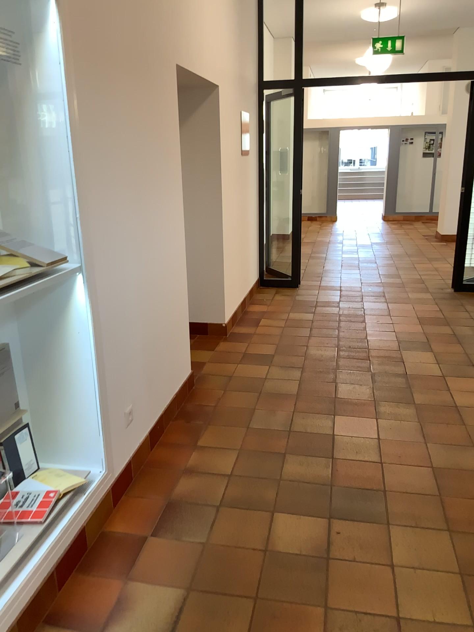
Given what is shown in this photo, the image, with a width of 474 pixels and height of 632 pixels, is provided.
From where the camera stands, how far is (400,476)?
8.64 feet

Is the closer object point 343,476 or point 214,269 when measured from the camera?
point 343,476

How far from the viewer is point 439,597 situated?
75.3 inches

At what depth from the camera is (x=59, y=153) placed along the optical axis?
82.2 inches

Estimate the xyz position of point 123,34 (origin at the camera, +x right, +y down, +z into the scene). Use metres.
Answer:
(-0.51, -1.25, 2.40)

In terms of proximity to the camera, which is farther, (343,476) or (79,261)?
(343,476)

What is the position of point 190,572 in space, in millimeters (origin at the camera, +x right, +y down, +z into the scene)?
(-180, 1033, 2061)

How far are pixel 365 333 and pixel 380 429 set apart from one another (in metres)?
1.76

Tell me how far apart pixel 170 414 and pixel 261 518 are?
1.12m

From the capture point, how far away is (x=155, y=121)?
2844 millimetres

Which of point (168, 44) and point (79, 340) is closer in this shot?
point (79, 340)

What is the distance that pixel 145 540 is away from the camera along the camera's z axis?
7.34 ft

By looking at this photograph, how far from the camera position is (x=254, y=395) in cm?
359

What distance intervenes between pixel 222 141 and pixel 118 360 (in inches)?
102

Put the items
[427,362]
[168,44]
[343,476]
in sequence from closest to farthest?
[343,476] → [168,44] → [427,362]

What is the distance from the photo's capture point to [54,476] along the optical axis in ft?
7.43

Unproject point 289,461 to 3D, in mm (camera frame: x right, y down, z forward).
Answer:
(281, 811, 2797)

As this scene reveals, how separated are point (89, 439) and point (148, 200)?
1261 mm

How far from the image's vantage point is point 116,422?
2.56 metres

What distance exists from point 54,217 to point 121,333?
0.67 meters

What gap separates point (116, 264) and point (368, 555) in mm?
1664

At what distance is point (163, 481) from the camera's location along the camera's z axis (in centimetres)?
263

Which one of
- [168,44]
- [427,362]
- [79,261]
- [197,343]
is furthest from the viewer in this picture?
[197,343]
